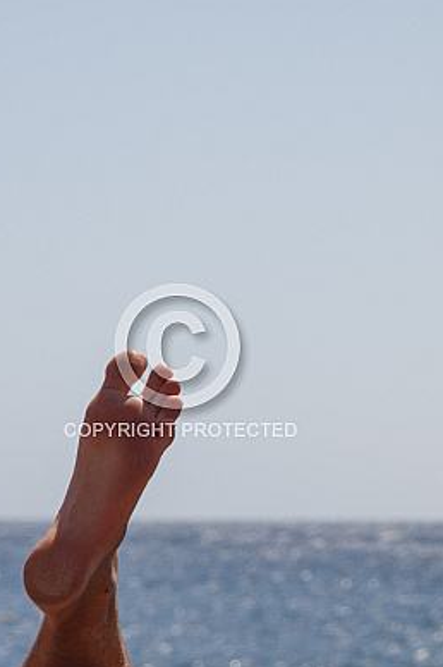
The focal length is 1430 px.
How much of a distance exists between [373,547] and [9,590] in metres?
36.5

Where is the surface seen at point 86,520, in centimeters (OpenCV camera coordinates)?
(-26, 36, 276)

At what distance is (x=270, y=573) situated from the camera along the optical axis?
140 ft

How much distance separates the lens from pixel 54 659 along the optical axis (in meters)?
2.86

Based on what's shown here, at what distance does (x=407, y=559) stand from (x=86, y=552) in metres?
52.4

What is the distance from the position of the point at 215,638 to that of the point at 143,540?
47.3m

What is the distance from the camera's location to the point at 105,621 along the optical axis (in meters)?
2.88

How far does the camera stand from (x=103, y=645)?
2881mm

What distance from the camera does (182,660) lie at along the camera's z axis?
18894 millimetres

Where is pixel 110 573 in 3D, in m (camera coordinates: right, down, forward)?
(-0.22, 0.48, 2.86)

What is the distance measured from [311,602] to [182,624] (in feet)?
21.5

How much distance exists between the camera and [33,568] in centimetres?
278

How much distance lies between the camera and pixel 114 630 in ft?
9.56

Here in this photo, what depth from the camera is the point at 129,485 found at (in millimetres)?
2768

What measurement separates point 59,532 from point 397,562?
162 feet

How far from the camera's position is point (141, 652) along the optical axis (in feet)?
65.8

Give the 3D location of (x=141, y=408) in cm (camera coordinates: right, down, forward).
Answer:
(-16, 15, 280)
